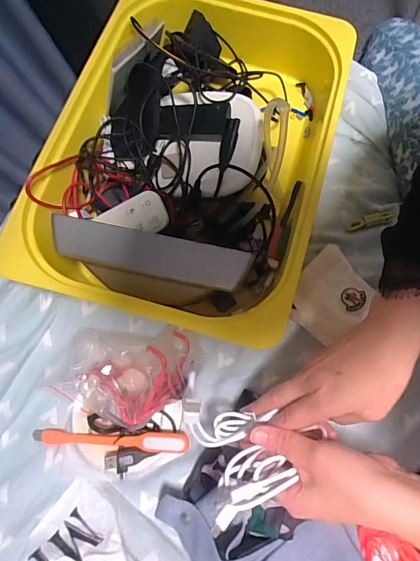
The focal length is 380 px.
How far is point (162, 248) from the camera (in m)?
0.370
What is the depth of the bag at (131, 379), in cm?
38.9
